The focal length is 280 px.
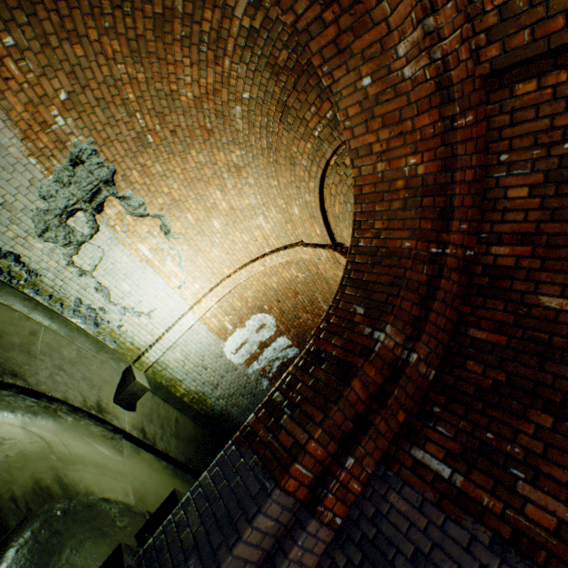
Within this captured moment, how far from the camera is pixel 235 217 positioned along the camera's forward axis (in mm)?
5977

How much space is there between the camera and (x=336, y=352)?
247 centimetres

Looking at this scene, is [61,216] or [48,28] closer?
[48,28]

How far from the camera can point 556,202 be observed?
2115mm

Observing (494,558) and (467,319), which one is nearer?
(494,558)

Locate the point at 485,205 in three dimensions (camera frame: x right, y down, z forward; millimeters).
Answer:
(1765, -690, 2494)

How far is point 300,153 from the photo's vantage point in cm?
401

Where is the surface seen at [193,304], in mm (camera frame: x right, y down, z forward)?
(-2106, 483, 6574)

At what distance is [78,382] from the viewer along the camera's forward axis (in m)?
4.77

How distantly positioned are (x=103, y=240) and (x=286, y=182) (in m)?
3.38

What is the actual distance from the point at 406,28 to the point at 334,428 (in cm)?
282

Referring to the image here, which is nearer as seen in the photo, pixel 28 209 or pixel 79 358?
pixel 28 209

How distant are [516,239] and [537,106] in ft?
3.16

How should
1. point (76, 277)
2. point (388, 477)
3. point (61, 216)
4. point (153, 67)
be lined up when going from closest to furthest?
point (388, 477) < point (153, 67) < point (61, 216) < point (76, 277)

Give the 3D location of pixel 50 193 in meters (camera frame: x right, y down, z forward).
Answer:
(-3.36, -1.29, 4.08)

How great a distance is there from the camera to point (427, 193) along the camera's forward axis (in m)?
2.31

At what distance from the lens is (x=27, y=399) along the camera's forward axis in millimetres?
3730

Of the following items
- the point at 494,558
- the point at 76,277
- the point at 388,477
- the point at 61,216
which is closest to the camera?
the point at 494,558

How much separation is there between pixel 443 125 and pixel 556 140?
76 centimetres

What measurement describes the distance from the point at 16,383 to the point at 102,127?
358 cm

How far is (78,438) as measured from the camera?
152 inches

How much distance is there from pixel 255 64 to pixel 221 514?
445 centimetres

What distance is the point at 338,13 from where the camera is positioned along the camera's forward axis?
191 cm
